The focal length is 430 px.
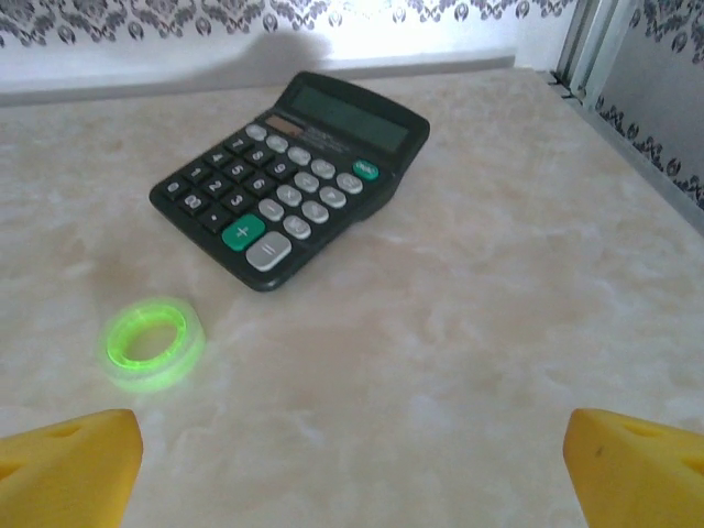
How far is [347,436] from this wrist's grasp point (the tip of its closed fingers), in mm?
89

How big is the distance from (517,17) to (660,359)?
14.16 inches

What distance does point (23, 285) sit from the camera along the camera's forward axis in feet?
0.766

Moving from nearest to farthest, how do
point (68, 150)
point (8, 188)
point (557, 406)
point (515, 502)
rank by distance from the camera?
1. point (515, 502)
2. point (557, 406)
3. point (8, 188)
4. point (68, 150)

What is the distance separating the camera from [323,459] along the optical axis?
170mm

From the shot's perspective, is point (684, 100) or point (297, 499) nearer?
point (297, 499)

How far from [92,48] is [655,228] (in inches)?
18.41

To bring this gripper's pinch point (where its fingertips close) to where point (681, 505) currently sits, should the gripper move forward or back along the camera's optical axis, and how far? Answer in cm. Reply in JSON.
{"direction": "back", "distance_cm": 3.0}

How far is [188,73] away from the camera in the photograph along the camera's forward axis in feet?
1.342

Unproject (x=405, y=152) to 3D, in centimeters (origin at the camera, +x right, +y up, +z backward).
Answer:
(3.2, 7.1, -26.3)

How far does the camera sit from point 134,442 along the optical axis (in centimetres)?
9.2

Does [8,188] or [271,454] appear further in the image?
[8,188]

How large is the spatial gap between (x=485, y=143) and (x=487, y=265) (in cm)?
13.2

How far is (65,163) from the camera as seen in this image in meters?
0.314

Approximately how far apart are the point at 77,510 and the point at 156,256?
192 millimetres

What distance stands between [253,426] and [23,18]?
1.332 ft

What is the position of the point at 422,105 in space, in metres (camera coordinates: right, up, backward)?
(0.061, 0.142, -0.375)

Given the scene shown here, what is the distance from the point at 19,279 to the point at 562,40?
507mm

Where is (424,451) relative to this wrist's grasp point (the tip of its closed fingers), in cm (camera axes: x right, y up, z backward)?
(2.8, -3.8, -7.9)

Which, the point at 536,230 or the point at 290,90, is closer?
the point at 536,230

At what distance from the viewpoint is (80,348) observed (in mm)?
206

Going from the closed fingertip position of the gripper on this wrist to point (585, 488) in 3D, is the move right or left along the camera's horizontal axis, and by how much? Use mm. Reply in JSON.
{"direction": "right", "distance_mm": 47}

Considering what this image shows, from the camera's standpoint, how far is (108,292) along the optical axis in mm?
230

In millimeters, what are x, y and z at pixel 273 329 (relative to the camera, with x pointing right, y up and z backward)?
(-39, -30, -213)

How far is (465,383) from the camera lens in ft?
0.630

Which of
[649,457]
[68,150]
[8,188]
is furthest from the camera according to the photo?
[68,150]

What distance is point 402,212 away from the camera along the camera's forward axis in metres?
0.273
